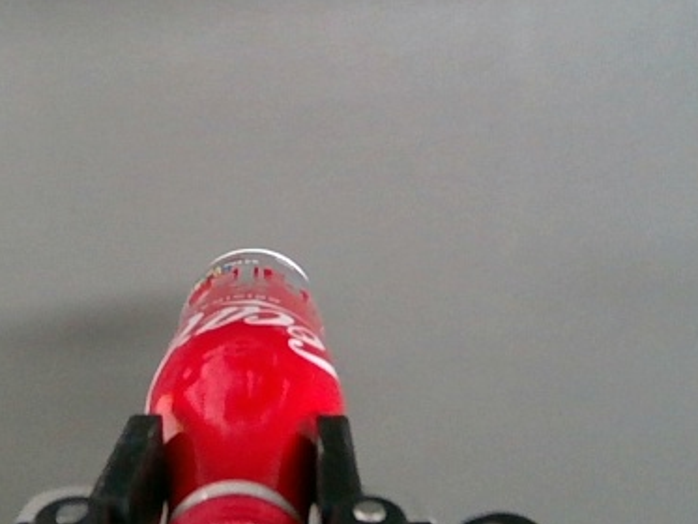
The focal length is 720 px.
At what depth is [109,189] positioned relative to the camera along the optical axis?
23.19 inches

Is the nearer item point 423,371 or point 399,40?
point 399,40

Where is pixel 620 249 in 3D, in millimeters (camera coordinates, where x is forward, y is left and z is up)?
(660, -236, 12)

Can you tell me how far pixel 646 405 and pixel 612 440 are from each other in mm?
45

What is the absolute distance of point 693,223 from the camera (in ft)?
2.180

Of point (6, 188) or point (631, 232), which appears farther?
point (631, 232)

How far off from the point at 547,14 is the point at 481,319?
0.267 m

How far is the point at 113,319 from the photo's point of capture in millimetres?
613

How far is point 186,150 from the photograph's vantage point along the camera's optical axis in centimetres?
59.1

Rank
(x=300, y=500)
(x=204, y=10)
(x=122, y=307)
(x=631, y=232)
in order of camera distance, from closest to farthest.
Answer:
(x=300, y=500)
(x=204, y=10)
(x=122, y=307)
(x=631, y=232)

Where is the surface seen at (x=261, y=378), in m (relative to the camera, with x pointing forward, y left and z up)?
(0.157, 0.019, -0.025)

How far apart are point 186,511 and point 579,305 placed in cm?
58.4

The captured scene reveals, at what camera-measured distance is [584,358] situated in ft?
2.224

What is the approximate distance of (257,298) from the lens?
0.193 metres

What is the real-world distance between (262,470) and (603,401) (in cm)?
60.8

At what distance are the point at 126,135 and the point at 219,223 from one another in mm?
108

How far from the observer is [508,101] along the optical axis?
619mm

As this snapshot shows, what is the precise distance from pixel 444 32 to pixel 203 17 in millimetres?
201

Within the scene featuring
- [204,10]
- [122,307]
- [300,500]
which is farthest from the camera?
[122,307]

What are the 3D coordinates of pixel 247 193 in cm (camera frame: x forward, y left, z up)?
(60.6, 8.6, 5.8)

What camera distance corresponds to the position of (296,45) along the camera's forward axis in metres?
0.585

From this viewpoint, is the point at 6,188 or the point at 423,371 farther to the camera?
the point at 423,371

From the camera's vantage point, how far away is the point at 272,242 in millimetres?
617
